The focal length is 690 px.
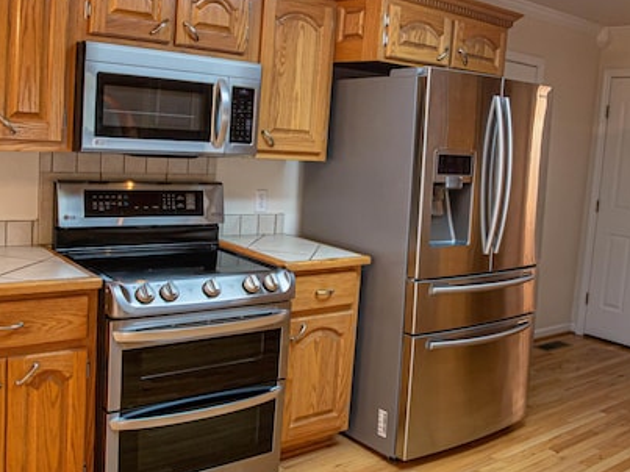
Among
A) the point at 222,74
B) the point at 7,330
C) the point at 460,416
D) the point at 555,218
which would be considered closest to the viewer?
the point at 7,330

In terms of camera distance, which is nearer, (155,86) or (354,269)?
(155,86)

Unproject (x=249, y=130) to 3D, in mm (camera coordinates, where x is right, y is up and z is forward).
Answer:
(-273, 439, 2845)

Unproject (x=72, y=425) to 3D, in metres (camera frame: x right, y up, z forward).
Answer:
(-0.83, -0.65, 2.38)

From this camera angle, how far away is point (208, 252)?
307 cm

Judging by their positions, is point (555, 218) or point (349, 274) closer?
point (349, 274)

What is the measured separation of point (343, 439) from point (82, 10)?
7.18ft

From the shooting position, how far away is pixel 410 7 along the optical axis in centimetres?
306

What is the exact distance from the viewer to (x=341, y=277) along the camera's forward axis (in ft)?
9.87

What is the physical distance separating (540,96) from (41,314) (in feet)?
7.81

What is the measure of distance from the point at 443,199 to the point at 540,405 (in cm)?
156

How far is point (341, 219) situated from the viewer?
3262 mm

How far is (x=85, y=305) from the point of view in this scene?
7.65 feet

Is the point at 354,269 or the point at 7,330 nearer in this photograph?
the point at 7,330

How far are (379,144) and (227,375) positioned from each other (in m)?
1.19

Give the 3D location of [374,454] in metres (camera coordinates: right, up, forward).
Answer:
(0.27, -0.99, 3.17)

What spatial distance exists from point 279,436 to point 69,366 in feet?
3.01

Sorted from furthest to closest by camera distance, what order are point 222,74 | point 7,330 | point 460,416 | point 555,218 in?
point 555,218 → point 460,416 → point 222,74 → point 7,330

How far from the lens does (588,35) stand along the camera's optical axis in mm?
5004

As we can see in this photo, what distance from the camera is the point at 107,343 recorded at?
234 cm

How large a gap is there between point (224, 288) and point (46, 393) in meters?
0.69

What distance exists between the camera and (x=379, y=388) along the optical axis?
3105mm

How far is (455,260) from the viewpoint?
9.99 feet
